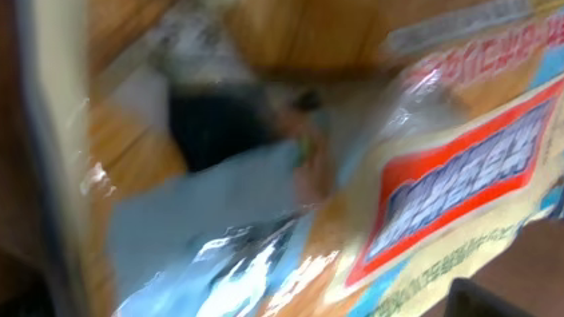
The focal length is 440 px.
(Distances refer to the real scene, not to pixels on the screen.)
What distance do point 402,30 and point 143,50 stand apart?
0.153 feet

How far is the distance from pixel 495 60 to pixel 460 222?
2.24 inches

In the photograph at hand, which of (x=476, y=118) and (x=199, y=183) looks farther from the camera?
(x=476, y=118)

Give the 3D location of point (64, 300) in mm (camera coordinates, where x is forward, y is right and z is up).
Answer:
(96, -50, -32)

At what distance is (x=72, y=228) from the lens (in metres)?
0.062

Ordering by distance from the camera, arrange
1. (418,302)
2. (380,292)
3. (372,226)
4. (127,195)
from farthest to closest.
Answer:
1. (418,302)
2. (380,292)
3. (372,226)
4. (127,195)

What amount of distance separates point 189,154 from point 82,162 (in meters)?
0.015

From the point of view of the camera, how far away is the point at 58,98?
2.27 inches

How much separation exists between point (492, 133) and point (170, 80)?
85mm

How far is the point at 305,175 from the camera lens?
2.89 inches

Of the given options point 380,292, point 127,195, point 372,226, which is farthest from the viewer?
point 380,292

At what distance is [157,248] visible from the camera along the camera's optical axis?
66 millimetres

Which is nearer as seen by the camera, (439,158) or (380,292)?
(439,158)

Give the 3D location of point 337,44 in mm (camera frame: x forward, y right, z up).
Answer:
(79, 10, 21)

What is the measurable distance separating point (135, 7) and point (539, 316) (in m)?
0.363

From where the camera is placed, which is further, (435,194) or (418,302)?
(418,302)

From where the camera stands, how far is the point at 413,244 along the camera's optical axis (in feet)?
0.390

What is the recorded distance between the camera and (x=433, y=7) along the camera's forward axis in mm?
86

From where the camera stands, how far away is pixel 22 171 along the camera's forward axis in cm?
8.1

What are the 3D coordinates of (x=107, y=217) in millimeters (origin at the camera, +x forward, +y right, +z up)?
(62, -26, -9)

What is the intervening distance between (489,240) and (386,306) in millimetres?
56

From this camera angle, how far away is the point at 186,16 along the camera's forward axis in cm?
6.6

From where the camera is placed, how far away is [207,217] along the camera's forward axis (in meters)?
0.067
